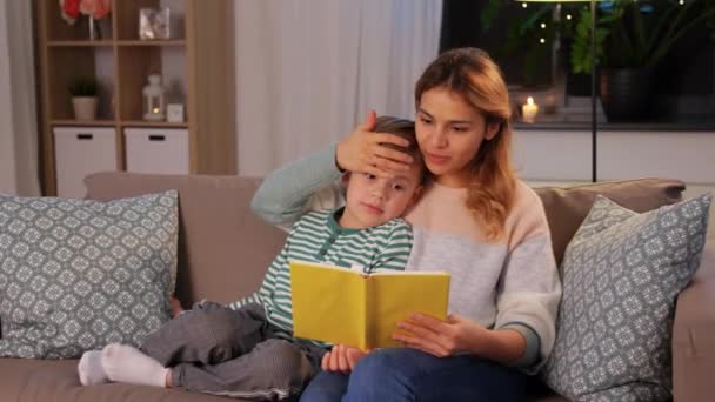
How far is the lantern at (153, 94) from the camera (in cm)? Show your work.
Endpoints: (153, 73), (154, 120)
Actual size ~ 19.4 cm
Size in the image = sqrt((154 - 153)**2 + (120 - 73)**2) = 47 px
Focal length ~ 990 px
Distance = focal length * actual size / size in the image = 990 * 19.4 / 47 = 408.6 cm
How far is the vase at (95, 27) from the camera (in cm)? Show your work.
Endpoints: (93, 15), (95, 40)
Actual size ~ 10.3 cm
Size in the image = sqrt((95 - 93)**2 + (40 - 15)**2) = 25 px
Distance = focal length * actual size / size in the image = 990 * 10.3 / 25 = 407.9 cm
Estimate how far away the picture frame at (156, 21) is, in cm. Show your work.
Endpoints: (152, 8), (152, 39)
Actual size ~ 12.7 cm
Size in the image = 39 - 8 = 31 px
Distance = focal length * actual size / size in the image = 990 * 12.7 / 31 = 405.6 cm
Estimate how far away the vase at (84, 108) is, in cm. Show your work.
Endpoints: (71, 101), (97, 101)
Actual size ~ 10.9 cm
Size in the image = 97 - 71 = 26 px
Distance = focal length * actual size / size in the image = 990 * 10.9 / 26 = 415.0 cm
